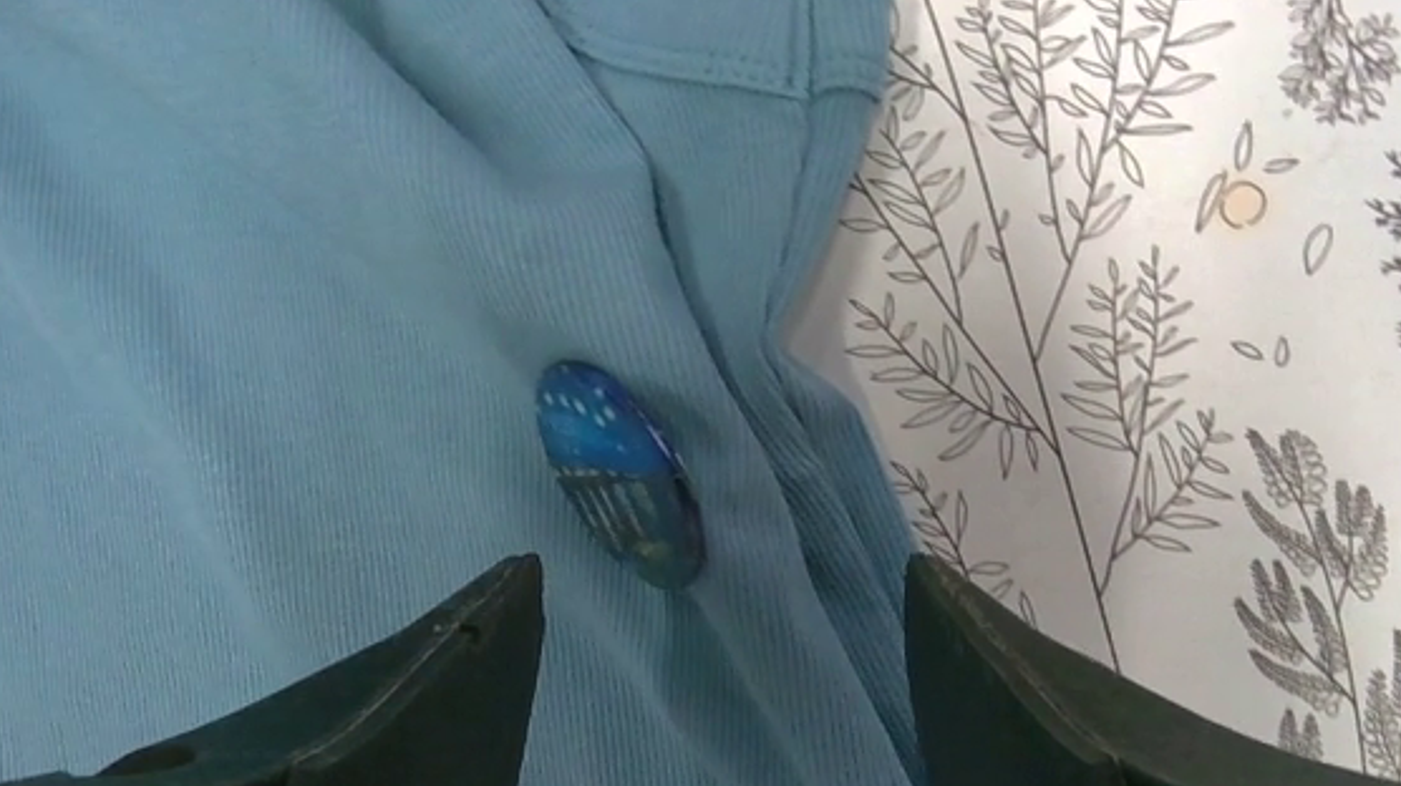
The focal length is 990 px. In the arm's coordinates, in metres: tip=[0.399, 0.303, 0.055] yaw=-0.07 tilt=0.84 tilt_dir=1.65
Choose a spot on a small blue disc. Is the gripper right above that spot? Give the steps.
Small blue disc: at (618, 467)
Where the gripper would land: (747, 554)
Gap right in the image ≈ -0.020 m
Gap up in the image ≈ 0.016 m
Image right, in the arm's axes = (cos(yaw), sin(yaw)) = (cos(-0.07), sin(-0.07)) = (0.998, -0.070)
Image up, in the arm's axes = (-sin(yaw), cos(yaw)) = (0.070, 0.998)
Move = gap right · image right + gap up · image up = -0.020 · (0.998, -0.070) + 0.016 · (0.070, 0.998) = (-0.019, 0.017) m
New position = tip + move = (0.399, 0.303) + (-0.019, 0.017) = (0.380, 0.320) m
Distance to move = √((-0.019)² + 0.017²) = 0.025 m
Lined up (within 0.02 m)? 0.025 ≥ 0.02, so no
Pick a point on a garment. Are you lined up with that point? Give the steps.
Garment: at (321, 137)
Where the gripper would land: (747, 554)
Gap right in the image ≈ -0.076 m
Gap up in the image ≈ 0.075 m
Image right, in the arm's axes = (cos(yaw), sin(yaw)) = (cos(-0.07), sin(-0.07)) = (0.998, -0.070)
Image up, in the arm's axes = (-sin(yaw), cos(yaw)) = (0.070, 0.998)
Move = gap right · image right + gap up · image up = -0.076 · (0.998, -0.070) + 0.075 · (0.070, 0.998) = (-0.071, 0.080) m
New position = tip + move = (0.399, 0.303) + (-0.071, 0.080) = (0.328, 0.383) m
Distance to move = √((-0.071)² + 0.080²) = 0.107 m
Lined up (within 0.02 m)? 0.107 ≥ 0.02, so no
